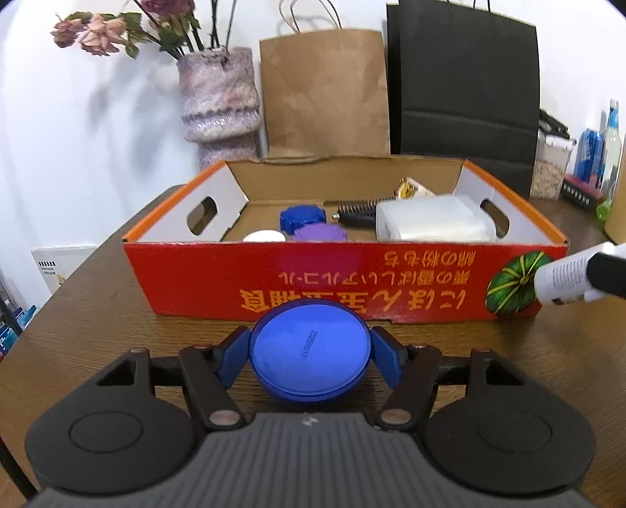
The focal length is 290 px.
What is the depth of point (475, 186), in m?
0.304
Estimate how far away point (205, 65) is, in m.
0.335
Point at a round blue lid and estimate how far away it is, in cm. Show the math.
Location: (312, 346)
Opposite edges: (250, 349), (370, 349)
Apparent size = 370 - 250 = 120 px
True size ~ 6.0 cm
Distance from the camera = focal length * true size / apparent size = 290 * 6.0 / 120 = 14.5 cm
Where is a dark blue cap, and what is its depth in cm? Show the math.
Location: (294, 217)
Opposite edges: (280, 224), (323, 209)
Apparent size = sqrt((323 - 280)**2 + (224 - 209)**2) = 46 px
True size ~ 5.2 cm
Distance from the camera = focal length * true size / apparent size = 290 * 5.2 / 46 = 32.8 cm
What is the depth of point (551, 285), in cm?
13.0
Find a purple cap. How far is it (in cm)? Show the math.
Location: (312, 231)
Opposite edges: (295, 232), (346, 232)
Apparent size = 346 - 295 = 51 px
True size ~ 5.0 cm
Distance from the camera = focal length * true size / apparent size = 290 * 5.0 / 51 = 28.4 cm
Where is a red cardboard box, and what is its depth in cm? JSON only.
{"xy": [192, 270], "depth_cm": 18.4}
